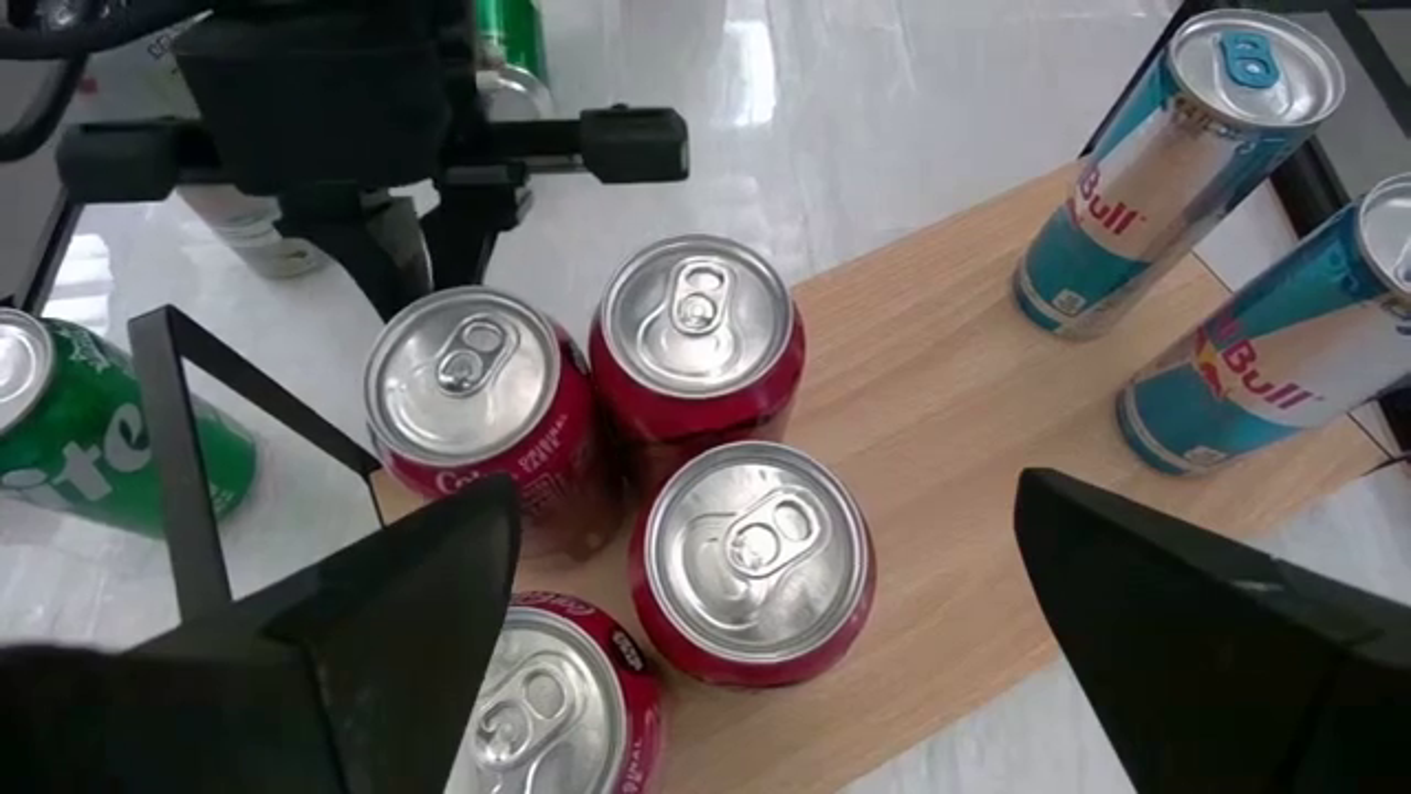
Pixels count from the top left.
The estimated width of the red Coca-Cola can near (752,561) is sixty-two millimetres.
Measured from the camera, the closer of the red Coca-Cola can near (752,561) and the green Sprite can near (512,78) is the red Coca-Cola can.
